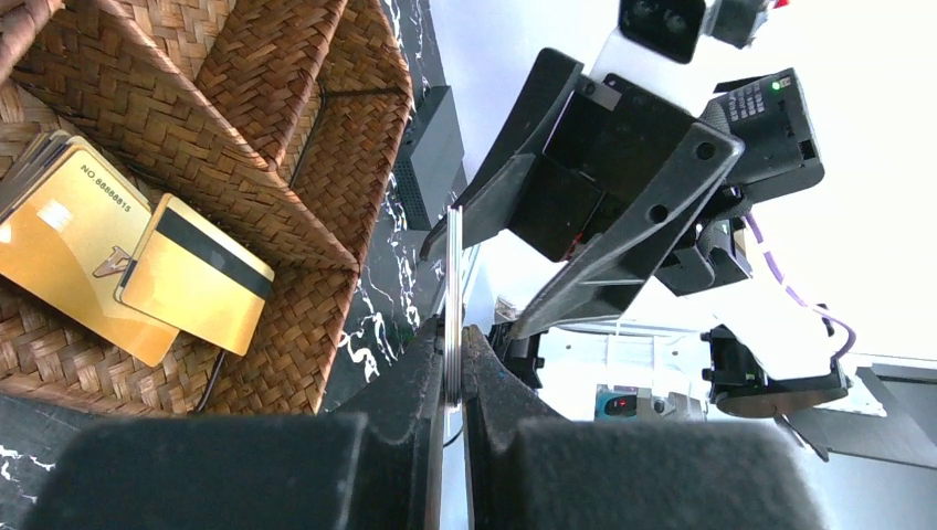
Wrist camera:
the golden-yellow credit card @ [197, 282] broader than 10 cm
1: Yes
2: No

2

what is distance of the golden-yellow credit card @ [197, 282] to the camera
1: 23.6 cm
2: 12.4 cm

1

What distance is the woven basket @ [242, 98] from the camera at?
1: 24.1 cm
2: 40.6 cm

1

